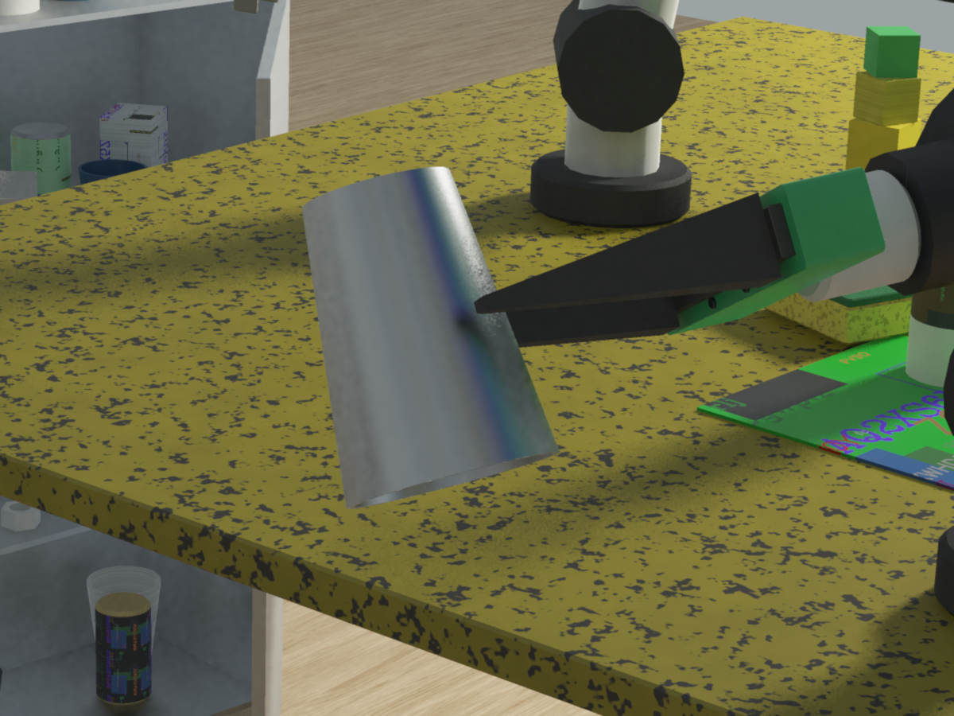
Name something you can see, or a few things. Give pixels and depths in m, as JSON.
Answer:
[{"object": "cup", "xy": [415, 342], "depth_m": 0.992}, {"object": "block", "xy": [891, 52], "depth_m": 2.178}]

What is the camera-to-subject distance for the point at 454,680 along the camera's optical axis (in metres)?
3.35

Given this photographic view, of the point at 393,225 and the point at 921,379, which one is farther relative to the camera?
the point at 921,379

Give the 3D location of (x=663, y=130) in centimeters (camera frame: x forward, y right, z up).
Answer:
(243.9, 16.7, 20.4)

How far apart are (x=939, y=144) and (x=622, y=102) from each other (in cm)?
101.6

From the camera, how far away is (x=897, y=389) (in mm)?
1777

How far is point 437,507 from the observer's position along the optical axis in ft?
5.12

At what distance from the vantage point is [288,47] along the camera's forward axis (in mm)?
2996

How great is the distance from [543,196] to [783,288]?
3.599ft

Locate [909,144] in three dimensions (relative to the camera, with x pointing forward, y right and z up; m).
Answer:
(2.202, 0.350, 0.173)

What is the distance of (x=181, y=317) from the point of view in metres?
1.88

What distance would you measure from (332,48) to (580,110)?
15.521 feet

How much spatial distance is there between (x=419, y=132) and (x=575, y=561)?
0.97 metres

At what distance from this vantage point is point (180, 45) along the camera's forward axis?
124.06 inches

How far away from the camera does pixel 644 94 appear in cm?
210.1

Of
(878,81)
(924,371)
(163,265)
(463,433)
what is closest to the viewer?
(463,433)

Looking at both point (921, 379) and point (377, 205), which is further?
point (921, 379)

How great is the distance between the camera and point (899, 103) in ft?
7.17
